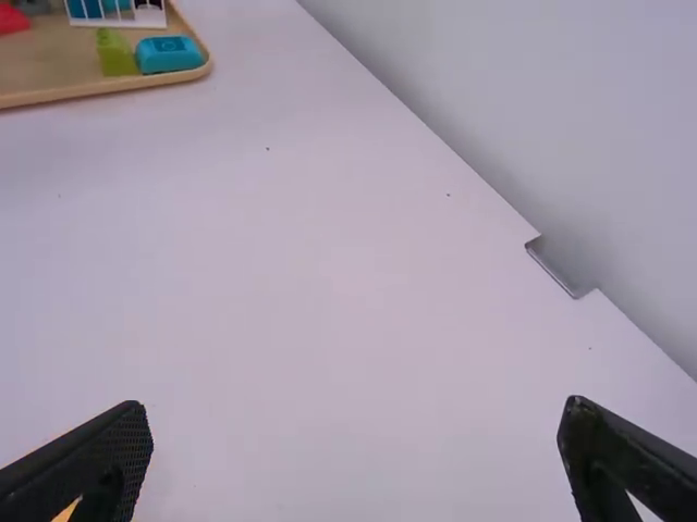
Up or down from the gripper's aim in the wrist cam: how far to the green block at (115,52)? Answer: 3.1 inches up.
6.8 inches forward along the gripper axis — would that still leave it short of the green block at (115,52)? Answer: Yep.
If I wanted my jaws lined up with the green block at (115,52), how far would I slide sideways? Answer: 8.9 inches to the left.
